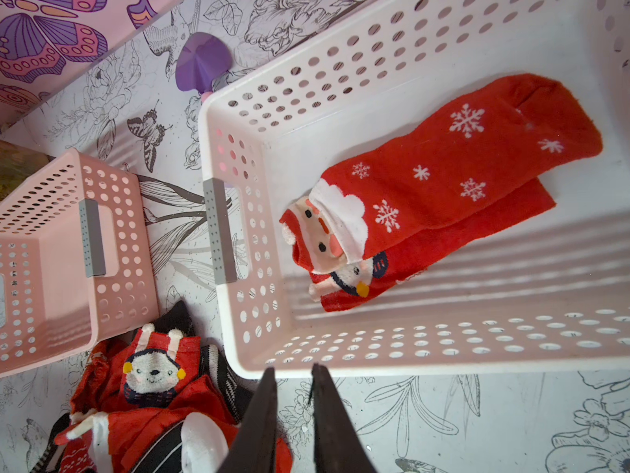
TCP aim correction toward the Santa sock at (517, 127): Right: 0.145 meters, up: 0.067 meters
side offset from the fingertips to the white basket at (559, 294): Right: 0.183 meters
the white basket at (559, 294) observed depth: 0.184 meters
fingertip approach distance the Santa sock at (517, 127): 0.122 meters
